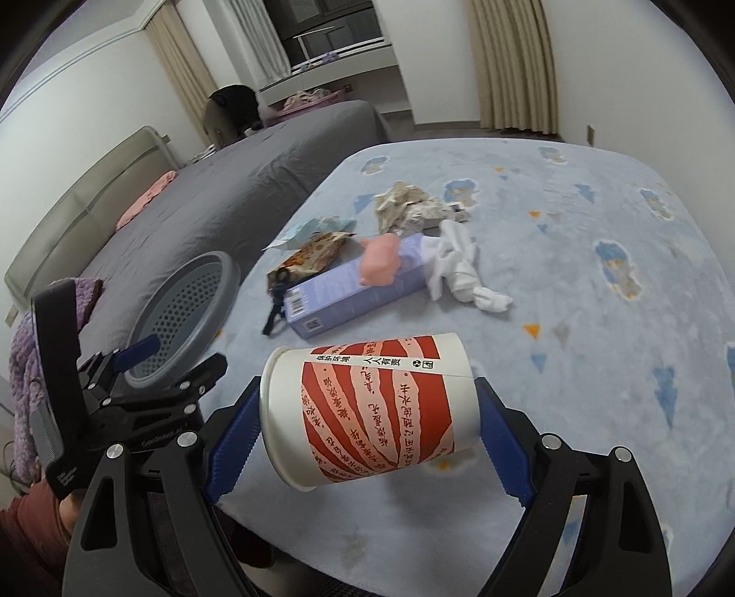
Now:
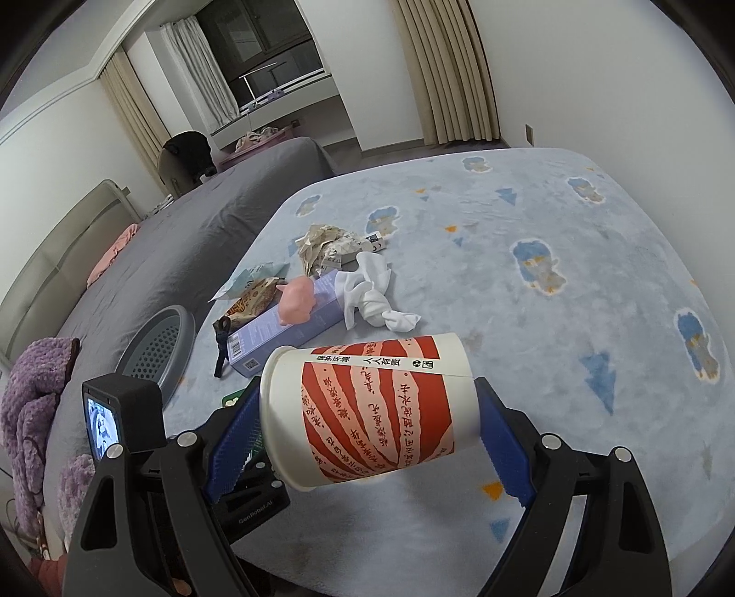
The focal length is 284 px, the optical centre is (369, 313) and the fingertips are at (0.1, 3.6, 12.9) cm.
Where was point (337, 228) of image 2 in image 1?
[421, 191]
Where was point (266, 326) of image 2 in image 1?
[336, 284]
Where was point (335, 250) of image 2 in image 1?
[420, 212]
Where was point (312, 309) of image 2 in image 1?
[396, 272]
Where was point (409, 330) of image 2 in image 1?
[498, 312]
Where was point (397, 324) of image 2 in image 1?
[490, 302]
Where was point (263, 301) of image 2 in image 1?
[327, 256]
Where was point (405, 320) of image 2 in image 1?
[498, 299]
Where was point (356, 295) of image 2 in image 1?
[449, 263]
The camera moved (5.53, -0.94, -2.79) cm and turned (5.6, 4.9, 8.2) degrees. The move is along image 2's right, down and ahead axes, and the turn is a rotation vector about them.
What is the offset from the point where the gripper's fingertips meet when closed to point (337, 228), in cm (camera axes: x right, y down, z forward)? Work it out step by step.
Same point in image 1: (421, 191)
Lens distortion: too large to triangulate
Depth ≈ 33.7 cm
Right of the camera ≈ -3.9 cm
Down from the camera ≈ -10.5 cm
From the fingertips = (right, down, depth) - fingertips = (-3.9, -10.5, 33.7) - (0.1, 3.6, 12.9) = (-4.0, -14.1, 20.8) cm
Between the fingers? no
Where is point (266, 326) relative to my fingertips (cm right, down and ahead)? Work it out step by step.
Same point in image 1: (336, 284)
Lens distortion: too large to triangulate
Depth ≈ 28.6 cm
Right of the camera ≈ -10.9 cm
Down from the camera ≈ 1.4 cm
From the fingertips = (right, down, depth) - fingertips = (-10.9, 1.4, 28.6) - (0.1, 3.6, 12.9) = (-11.0, -2.2, 15.7) cm
Between the fingers? no
